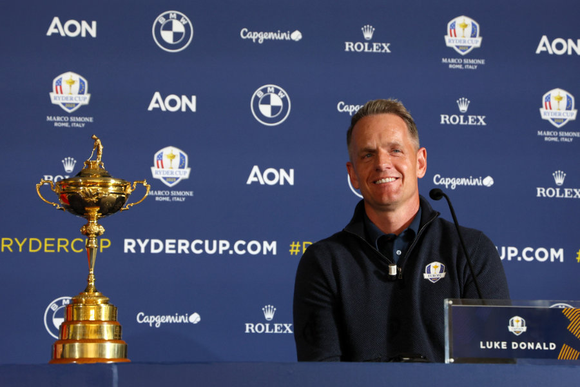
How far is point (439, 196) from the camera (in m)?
4.71
